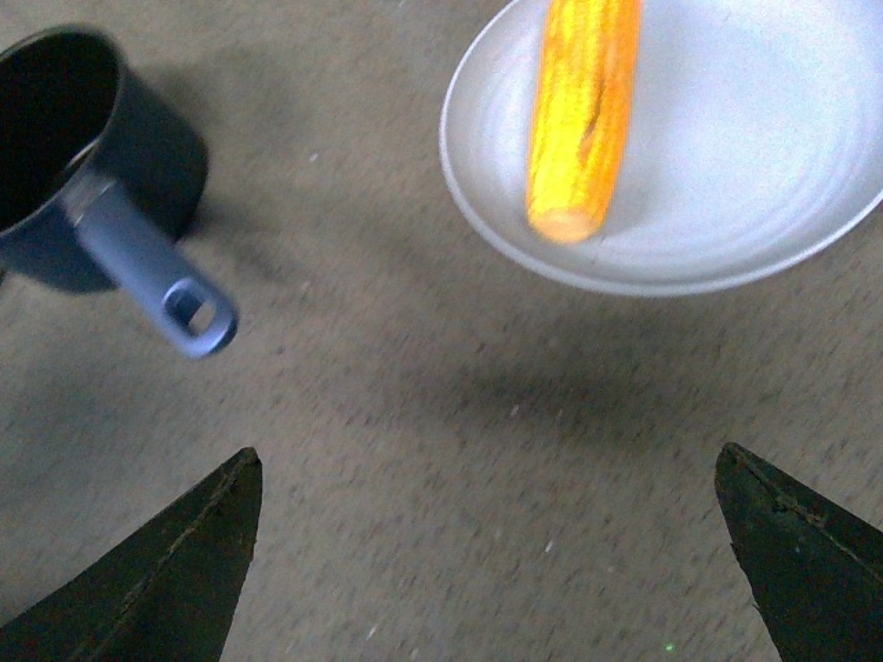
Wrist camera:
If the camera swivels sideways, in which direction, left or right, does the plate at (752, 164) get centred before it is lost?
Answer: Right
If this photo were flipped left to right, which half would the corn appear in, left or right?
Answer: Left
